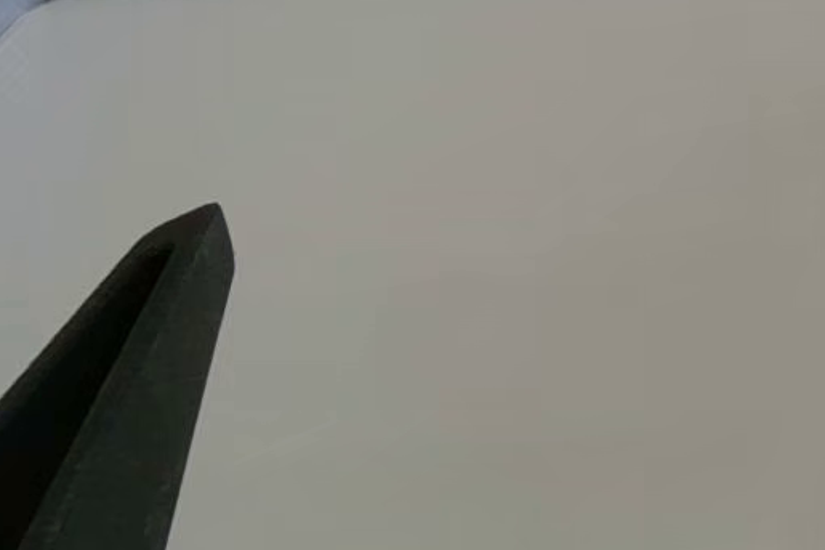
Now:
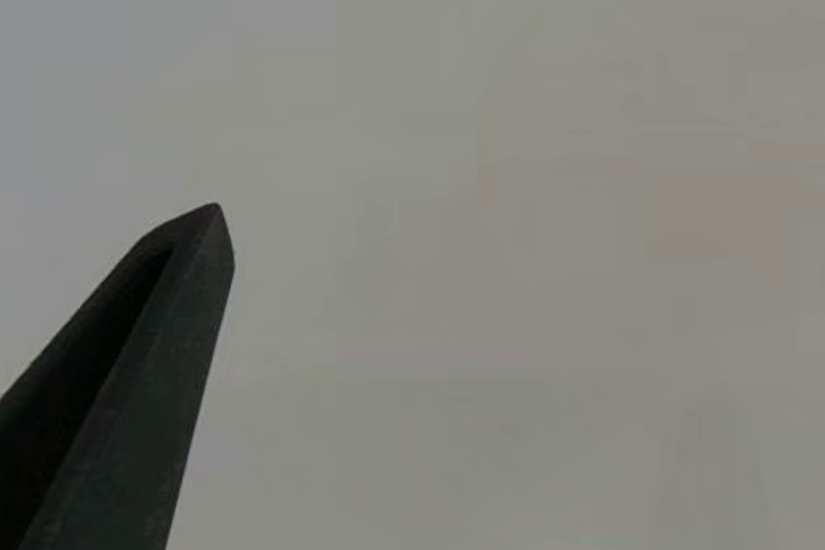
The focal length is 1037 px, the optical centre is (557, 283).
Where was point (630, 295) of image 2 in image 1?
[655, 452]
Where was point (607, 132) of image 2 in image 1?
[629, 283]
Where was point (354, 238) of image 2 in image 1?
[393, 403]
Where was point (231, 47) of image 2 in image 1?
[272, 212]
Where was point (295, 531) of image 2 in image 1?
out of view
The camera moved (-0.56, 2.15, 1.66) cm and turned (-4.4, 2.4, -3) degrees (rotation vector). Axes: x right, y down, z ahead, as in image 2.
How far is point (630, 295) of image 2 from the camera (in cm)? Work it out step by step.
Same point in image 1: (655, 452)
Lens distortion: small
Corrected for the turn = (655, 452) rotated by (4.4, -2.4, 3) degrees = (604, 374)
Parallax in y = 374 - 295 = 79 px
Pixels from centre = 374 - 283 = 91 px
Depth = (focal length * move down - pixels from centre * move ahead) / parallax = (1037 * 2.15 - 91 * 1.66) / 79 = (2229.55 - 151.06) / 79 = 2078.49 / 79 = 26.3 cm
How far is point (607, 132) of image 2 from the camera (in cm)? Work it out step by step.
Same point in image 1: (629, 283)
Lens distortion: small
Corrected for the turn = (629, 283) rotated by (4.4, -2.4, 3) degrees = (588, 206)
Parallax in y = 206 - 132 = 74 px
Pixels from centre = 206 - 283 = -77 px
Depth = (focal length * move down - pixels from centre * move ahead) / parallax = (1037 * 2.15 - (-77) * 1.66) / 74 = (2229.55 - (-127.82)) / 74 = 2357.37 / 74 = 31.9 cm
